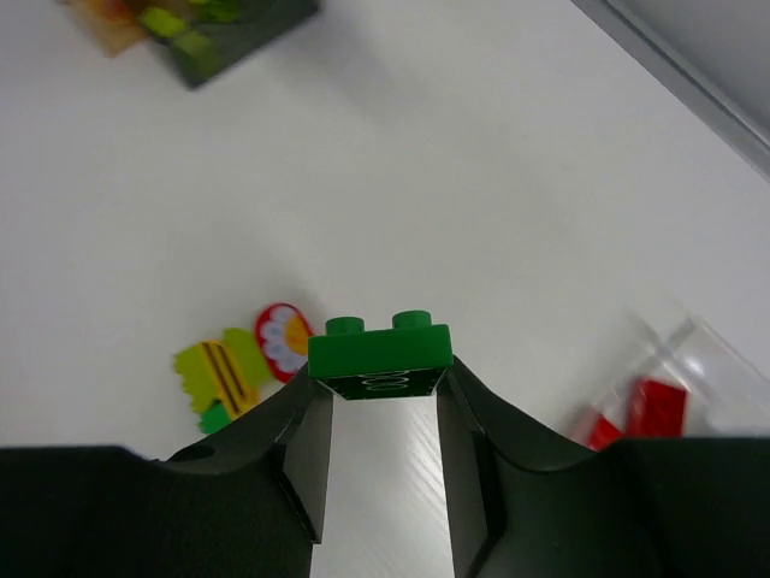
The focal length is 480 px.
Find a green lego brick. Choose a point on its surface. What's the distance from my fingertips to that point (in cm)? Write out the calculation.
Where the fingertips would meet: pixel (384, 363), depth ≈ 14.9 cm
Green lego brick: pixel (400, 361), depth ≈ 11.2 cm
Forward = object depth − fingertip depth = 11.2 − 14.9 = -3.7 cm
Right of the fingertips ≈ 0.4 cm
Down from the fingertips ≈ -0.6 cm
Total distance = √(forward² + right² + down²) = √((-3.7)² + 0.4² + (-0.6)²) = 3.8 cm
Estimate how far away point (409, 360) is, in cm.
11.2
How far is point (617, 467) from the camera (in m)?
0.038
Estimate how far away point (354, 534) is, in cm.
34.1
